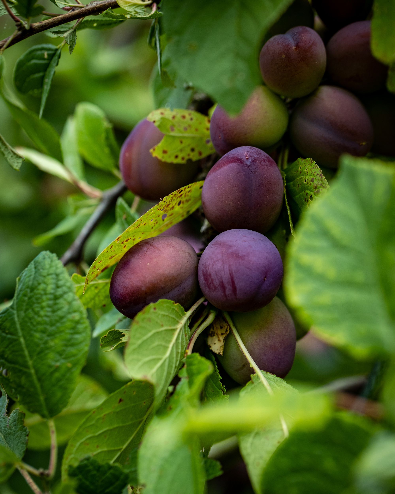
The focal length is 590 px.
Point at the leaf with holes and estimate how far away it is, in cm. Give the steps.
Pixel: (149, 225)
Edges: (85, 288), (202, 185)
Size in the image = sqrt((202 - 85)**2 + (288 - 185)**2) = 156 px
Real size ~ 6.7 cm
Depth = focal length * real size / size in the image = 590 * 6.7 / 156 = 25.3 cm
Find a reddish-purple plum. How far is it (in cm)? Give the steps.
Pixel: (155, 274)
Edges: (109, 295), (196, 256)
Size in the image = sqrt((196 - 109)**2 + (295 - 256)**2) = 95 px
Real size ~ 4.0 cm
Depth = focal length * real size / size in the image = 590 * 4.0 / 95 = 24.8 cm
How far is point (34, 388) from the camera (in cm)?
23.7
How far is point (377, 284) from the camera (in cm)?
16.9
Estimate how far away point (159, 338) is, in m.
0.227
